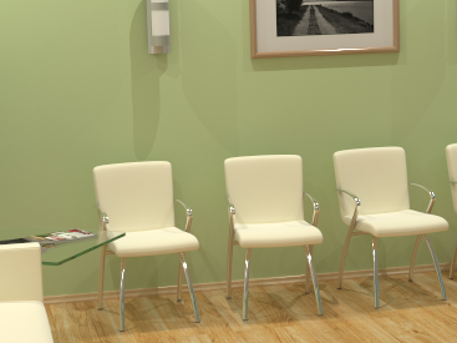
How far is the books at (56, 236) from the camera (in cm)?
593.8
